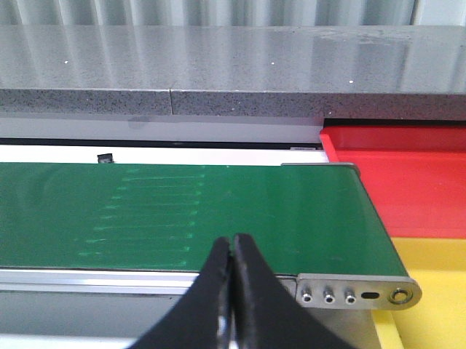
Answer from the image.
Estimate how much forward motion is left before the fingertips draw level with the yellow tray @ (434, 323). Measure in centimeters. Round it. Just the number.
=> 12
Given the wrist camera frame, should the end effector be moved up or down to point directly at the yellow tray @ (434, 323)?
=> down
I need to line up with the yellow tray @ (434, 323). How far sideways? Measure in centimeters. Round it.
=> 16 right
